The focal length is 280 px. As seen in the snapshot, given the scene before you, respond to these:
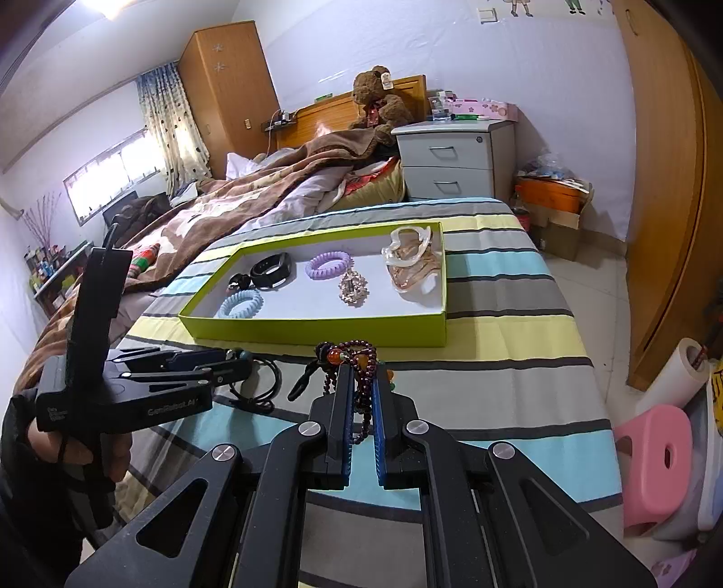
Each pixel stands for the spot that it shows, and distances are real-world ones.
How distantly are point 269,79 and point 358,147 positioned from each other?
1.61 meters

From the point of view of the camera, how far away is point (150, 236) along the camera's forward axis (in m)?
1.38

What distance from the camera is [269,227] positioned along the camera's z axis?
511 mm

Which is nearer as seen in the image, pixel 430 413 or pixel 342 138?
pixel 430 413

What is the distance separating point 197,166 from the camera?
222.2cm

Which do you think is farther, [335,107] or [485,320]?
[335,107]

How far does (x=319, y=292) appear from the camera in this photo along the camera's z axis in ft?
0.95

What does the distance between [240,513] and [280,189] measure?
1114mm

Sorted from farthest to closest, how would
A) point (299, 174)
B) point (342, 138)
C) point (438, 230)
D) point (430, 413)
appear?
point (342, 138) > point (299, 174) > point (438, 230) > point (430, 413)

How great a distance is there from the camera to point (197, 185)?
2.17 m

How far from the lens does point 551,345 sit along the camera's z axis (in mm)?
171

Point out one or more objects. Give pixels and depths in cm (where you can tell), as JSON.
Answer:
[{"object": "tray", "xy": [316, 326], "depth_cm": 21.2}, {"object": "dark red beaded bracelet", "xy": [361, 357]}, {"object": "white bedside cabinet", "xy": [457, 158], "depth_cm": 87.1}, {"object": "pink stool", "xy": [654, 457]}, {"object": "brown blanket", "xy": [253, 203], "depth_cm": 99.8}]

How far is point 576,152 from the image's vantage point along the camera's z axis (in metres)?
0.82

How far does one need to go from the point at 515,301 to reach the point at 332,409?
195 mm

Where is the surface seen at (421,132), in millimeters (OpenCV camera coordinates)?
(233, -643, 884)

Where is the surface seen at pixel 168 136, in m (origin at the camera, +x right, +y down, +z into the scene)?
(-1.865, -1.628, 1.864)

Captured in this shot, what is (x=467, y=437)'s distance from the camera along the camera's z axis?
142 mm

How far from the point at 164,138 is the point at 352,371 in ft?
9.96
